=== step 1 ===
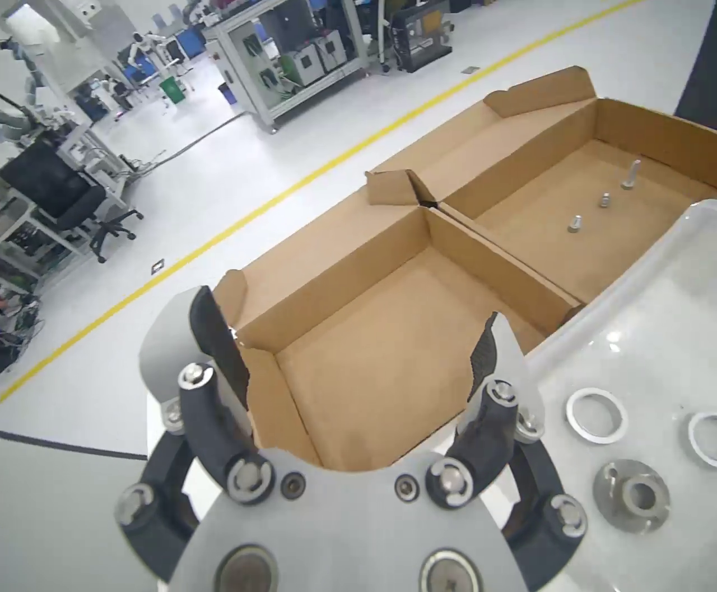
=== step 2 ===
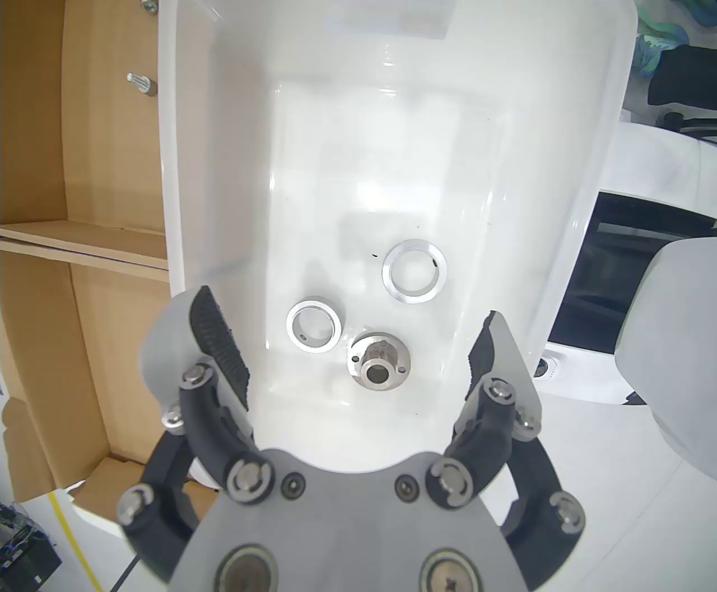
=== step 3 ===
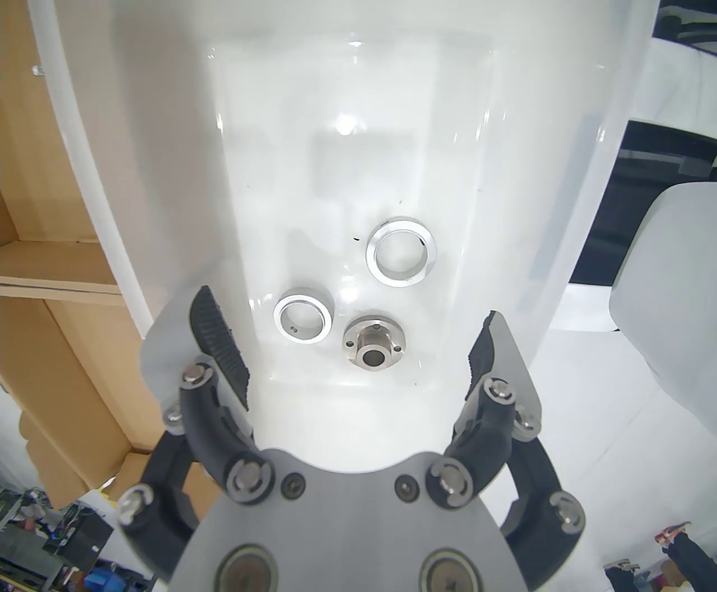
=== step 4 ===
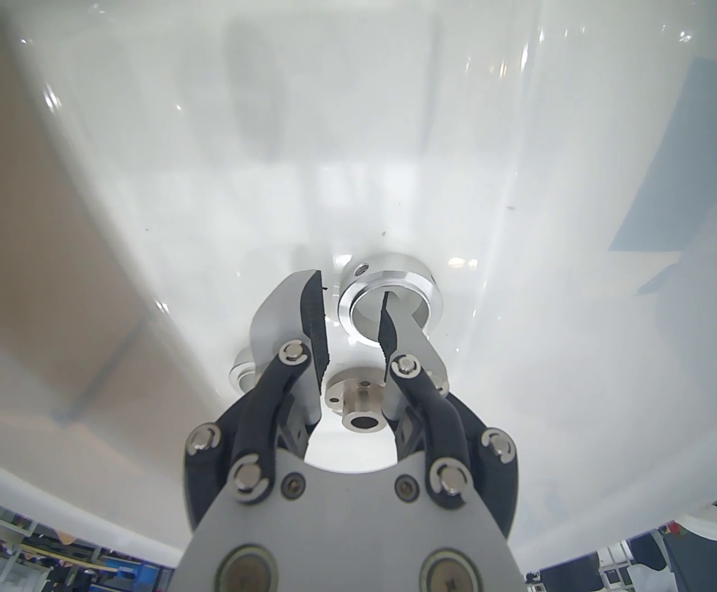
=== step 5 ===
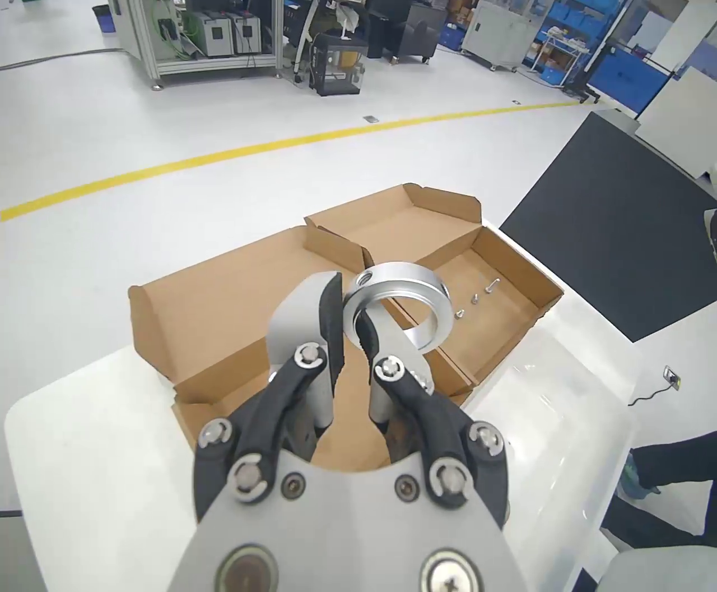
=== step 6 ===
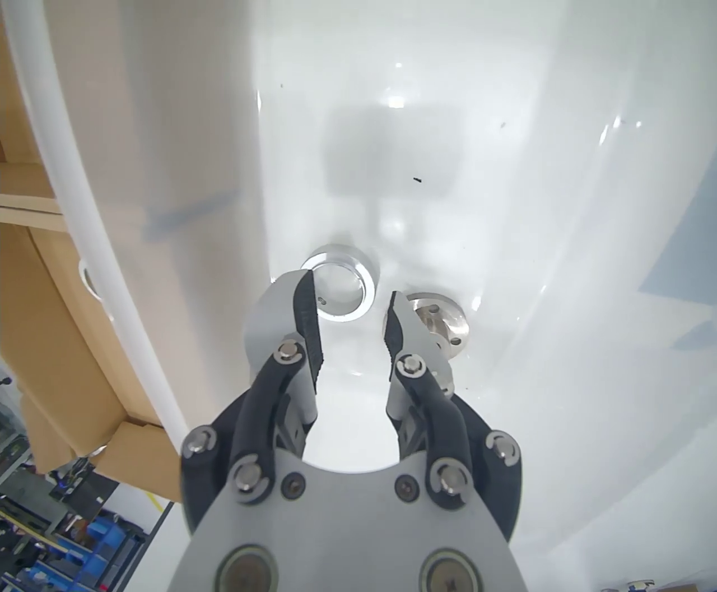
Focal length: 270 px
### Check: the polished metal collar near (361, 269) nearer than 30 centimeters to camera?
yes

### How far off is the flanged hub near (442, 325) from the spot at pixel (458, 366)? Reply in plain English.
From the spot at pixel (458, 366) to the flanged hub near (442, 325) it is 5.1 centimeters.

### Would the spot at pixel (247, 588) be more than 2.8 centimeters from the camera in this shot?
yes

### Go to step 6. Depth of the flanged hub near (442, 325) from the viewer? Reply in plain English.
The flanged hub near (442, 325) sits 16.5 centimeters from the camera.

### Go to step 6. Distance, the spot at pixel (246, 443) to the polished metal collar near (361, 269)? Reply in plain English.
The segment joining the spot at pixel (246, 443) and the polished metal collar near (361, 269) has a length of 11.1 centimeters.

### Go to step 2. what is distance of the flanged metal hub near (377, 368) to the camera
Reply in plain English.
In camera coordinates, the flanged metal hub near (377, 368) has a depth of 22.5 centimeters.

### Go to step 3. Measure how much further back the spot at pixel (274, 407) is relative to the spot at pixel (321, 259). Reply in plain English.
The distance from the camera to the spot at pixel (274, 407) exceeds that to the spot at pixel (321, 259) by 8.7 centimeters.

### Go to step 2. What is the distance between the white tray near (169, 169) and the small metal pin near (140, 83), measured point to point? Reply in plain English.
The straight-line distance between the white tray near (169, 169) and the small metal pin near (140, 83) is 14.4 centimeters.

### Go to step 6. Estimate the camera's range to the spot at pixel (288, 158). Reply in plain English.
Seen from the camera, the spot at pixel (288, 158) lies at a depth of 14.3 centimeters.

